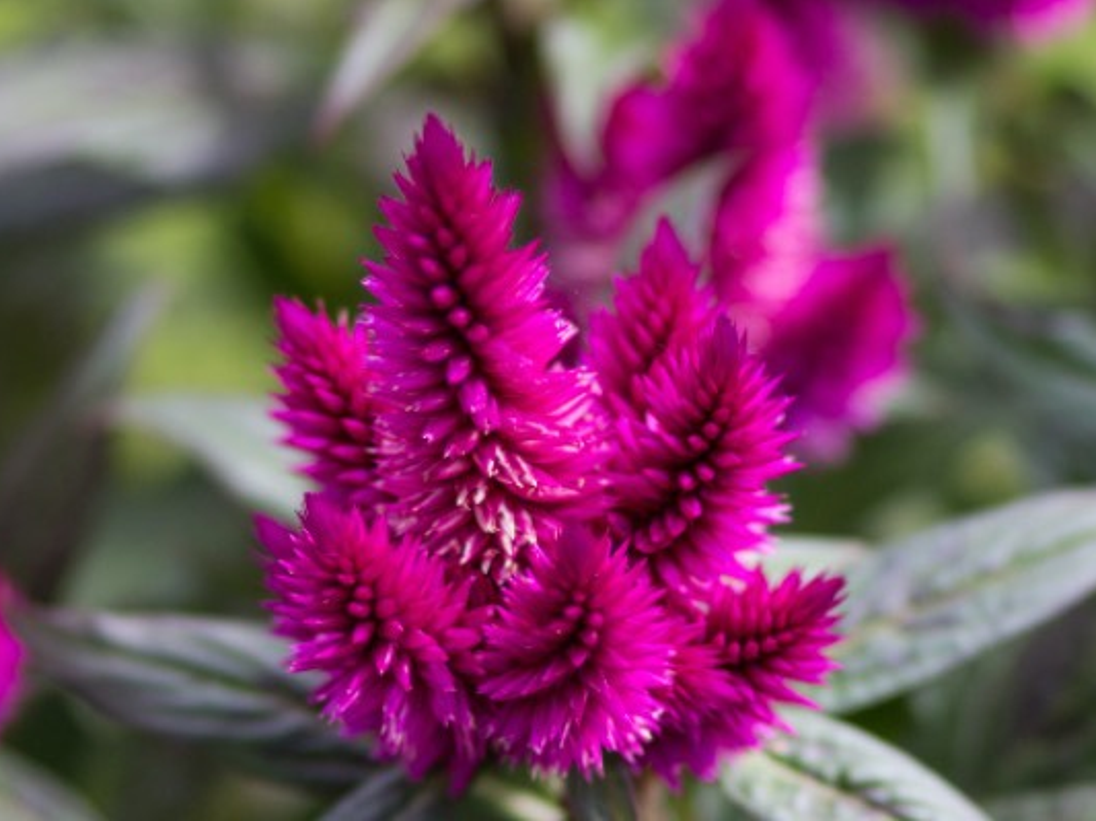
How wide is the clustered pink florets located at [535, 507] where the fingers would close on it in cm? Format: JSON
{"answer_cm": 8.4}
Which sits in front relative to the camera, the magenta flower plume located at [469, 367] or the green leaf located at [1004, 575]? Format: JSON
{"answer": "magenta flower plume"}
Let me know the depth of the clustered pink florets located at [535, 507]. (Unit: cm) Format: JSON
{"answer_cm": 46.2}
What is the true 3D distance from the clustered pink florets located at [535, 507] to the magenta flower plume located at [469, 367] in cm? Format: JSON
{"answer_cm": 2.8}
